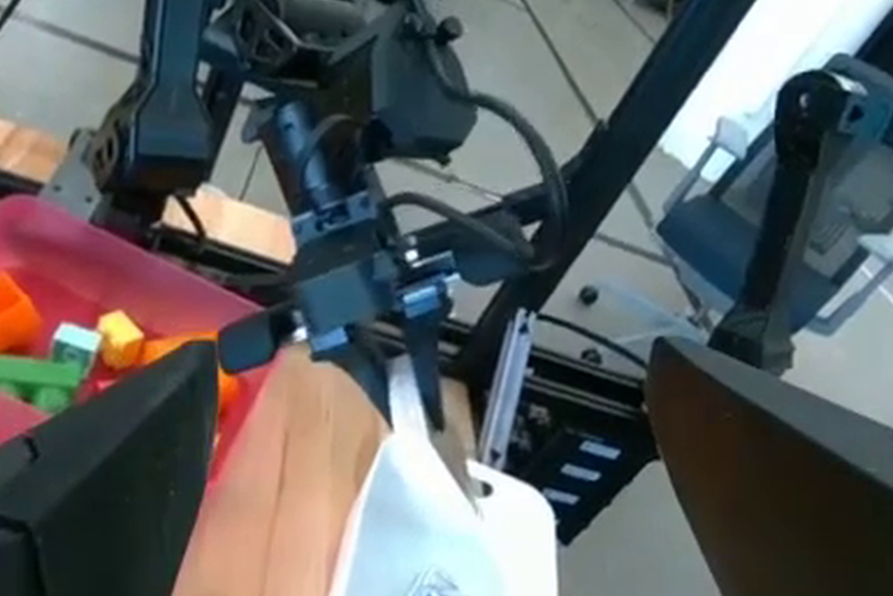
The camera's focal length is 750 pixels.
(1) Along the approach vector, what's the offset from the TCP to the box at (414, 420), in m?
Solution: 0.284
